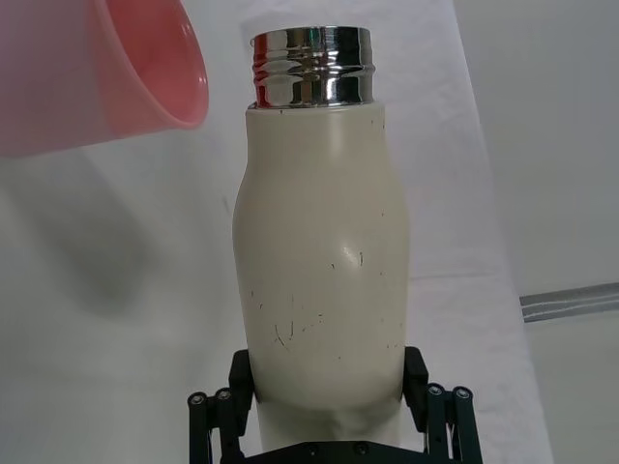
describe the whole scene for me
A cream bottle with a shiny metal neck is held between two black gripper fingers. A pink cup-like container is partly visible at the upper left. The background is a pale white and grey surface with a metallic strip at the right edge.
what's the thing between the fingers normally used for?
It's normally used for carrying and storing drinks.
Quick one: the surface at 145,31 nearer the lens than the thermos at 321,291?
no
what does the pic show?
A black gripper is holding a scuffed cream bottle near a pink container, over a pale surface.
